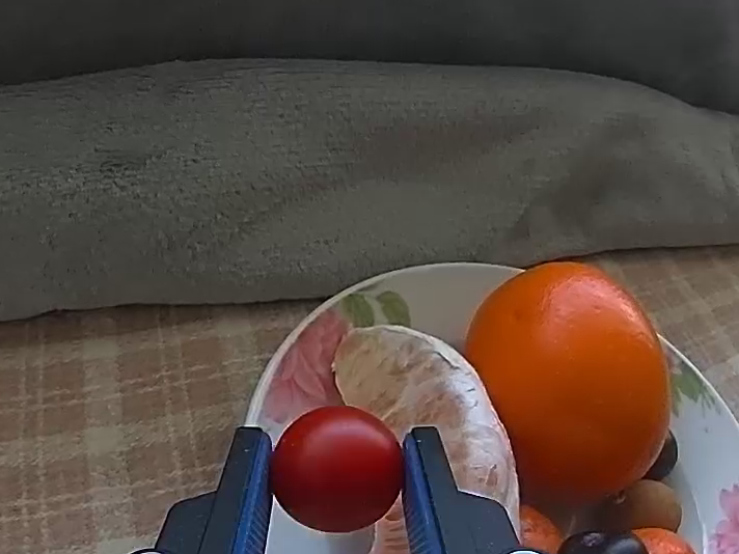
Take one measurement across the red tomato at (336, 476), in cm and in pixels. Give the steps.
Real span ≈ 2.4 cm
Edge pixels: (336, 405), (336, 532)
Span in pixels = 532 − 405 = 127 px
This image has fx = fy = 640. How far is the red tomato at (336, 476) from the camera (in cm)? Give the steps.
Depth = focal length × real span / span in pixels = 640 × 2.4 / 127 = 12.1 cm
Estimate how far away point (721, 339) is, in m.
0.287
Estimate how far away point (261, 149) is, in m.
0.216
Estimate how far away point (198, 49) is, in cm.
21.5
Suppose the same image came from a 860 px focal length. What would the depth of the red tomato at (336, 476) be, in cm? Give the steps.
Depth = focal length × real span / span in pixels = 860 × 2.4 / 127 = 16.3 cm
